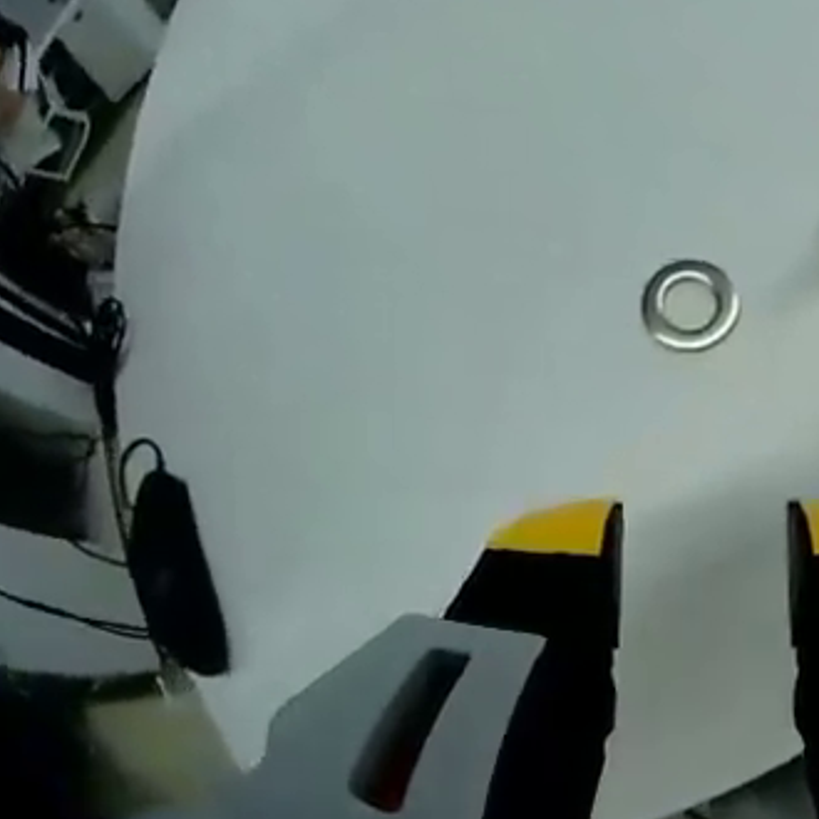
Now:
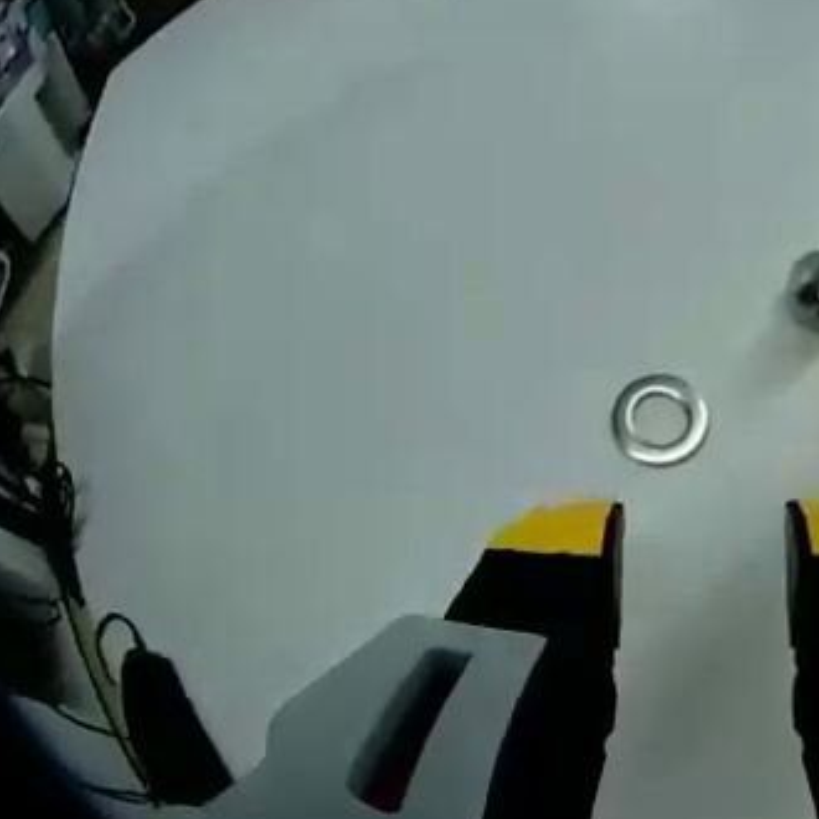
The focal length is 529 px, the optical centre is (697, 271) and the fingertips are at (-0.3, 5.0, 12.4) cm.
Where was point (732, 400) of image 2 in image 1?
[767, 296]
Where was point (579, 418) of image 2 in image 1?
[613, 292]
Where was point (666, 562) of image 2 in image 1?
[674, 447]
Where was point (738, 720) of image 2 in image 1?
[742, 642]
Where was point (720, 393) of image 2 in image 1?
[756, 288]
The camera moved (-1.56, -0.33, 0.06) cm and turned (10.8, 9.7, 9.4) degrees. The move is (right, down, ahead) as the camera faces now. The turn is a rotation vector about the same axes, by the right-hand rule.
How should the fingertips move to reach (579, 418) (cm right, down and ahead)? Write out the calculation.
Match in image 1: (613, 292)
Lens distortion: too large to triangulate
Depth: about 19.6 cm
Right of the camera: about -4.6 cm
Down from the camera: about 5.7 cm
From the fingertips = (right, down, depth) - fingertips = (-4.6, 5.7, 19.6) - (-0.3, 5.0, 12.4) = (-4.3, 0.7, 7.2) cm
Is that point where the fingertips would close? no
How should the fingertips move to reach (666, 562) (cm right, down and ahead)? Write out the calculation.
Match in image 1: (674, 447)
Lens distortion: significant, but it mostly cancels in the depth
With the camera's turn undone = (674, 447) rotated by (-10.8, -9.7, -9.4) degrees = (618, 580)
Disparity in x = 618 - 666 = -48 px
Pixels from centre = 618 - 697 = -79 px
Depth = (focal length * move right - pixels from centre * move ahead) / disparity = (529 * (-1.56) - (-79) * 0.06) / (-48) = (-825.24 - (-4.74)) / (-48) = -820.5 / (-48) = 17.1 cm
Right of the camera: about -1.1 cm
Down from the camera: about 10.6 cm
From the fingertips = (right, down, depth) - fingertips = (-1.1, 10.6, 17.1) - (-0.3, 5.0, 12.4) = (-0.8, 5.6, 4.7) cm
Is that point where the fingertips would close? no
